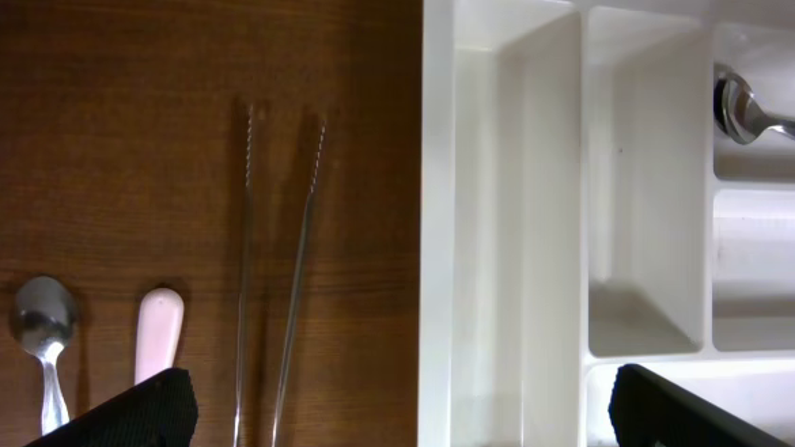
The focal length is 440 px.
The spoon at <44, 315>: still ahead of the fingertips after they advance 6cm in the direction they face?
yes
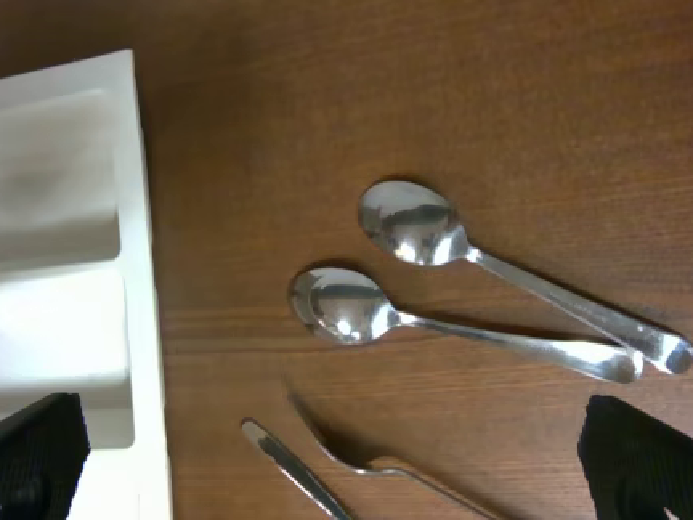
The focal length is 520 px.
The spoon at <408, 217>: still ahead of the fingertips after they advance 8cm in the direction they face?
yes
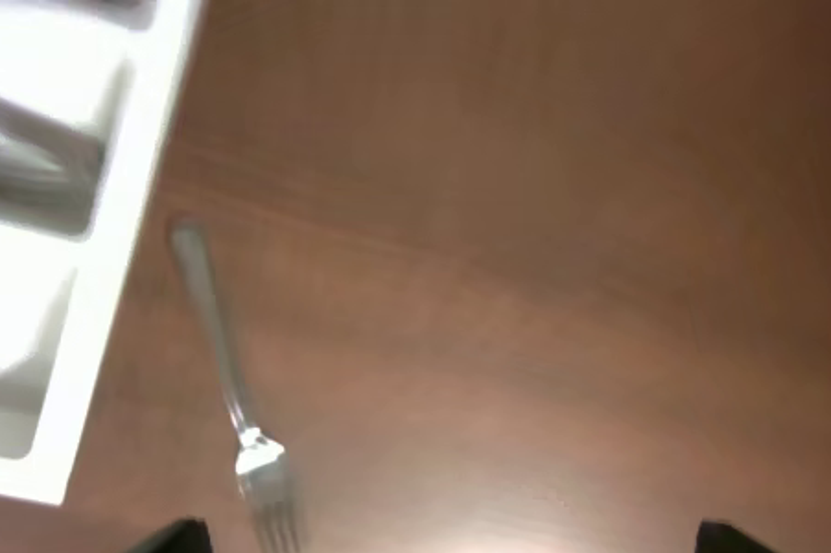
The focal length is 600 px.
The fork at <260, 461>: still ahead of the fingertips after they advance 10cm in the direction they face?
yes
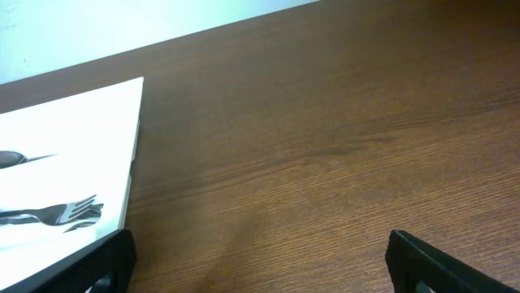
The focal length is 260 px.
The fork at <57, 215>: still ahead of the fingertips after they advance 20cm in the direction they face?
no
